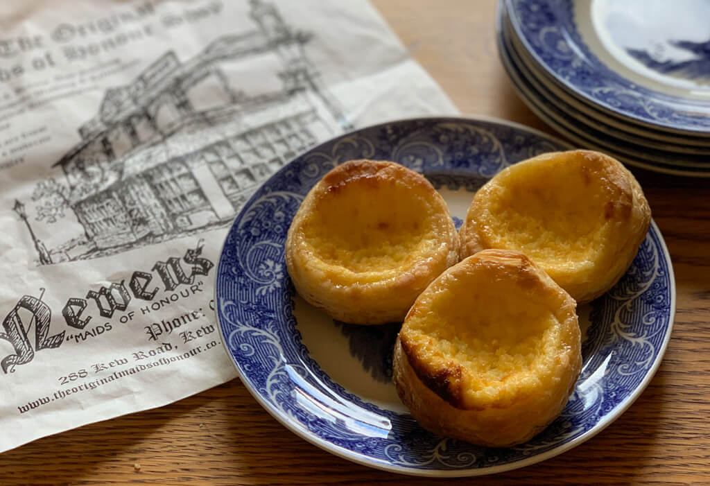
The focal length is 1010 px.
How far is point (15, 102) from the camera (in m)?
0.516
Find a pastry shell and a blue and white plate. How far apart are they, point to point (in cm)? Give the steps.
Pastry shell: at (489, 351), depth ≈ 37.0 cm
Blue and white plate: at (357, 359), depth ≈ 40.1 cm
Gap across the image ≈ 4.8 cm
Depth gap = 40.1 - 37.0 = 3.1 cm
Total distance = sqrt(gap across the image^2 + depth gap^2) = sqrt(4.8^2 + 3.1^2) = 5.7 cm
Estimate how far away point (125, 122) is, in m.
0.512
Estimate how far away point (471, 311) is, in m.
0.375
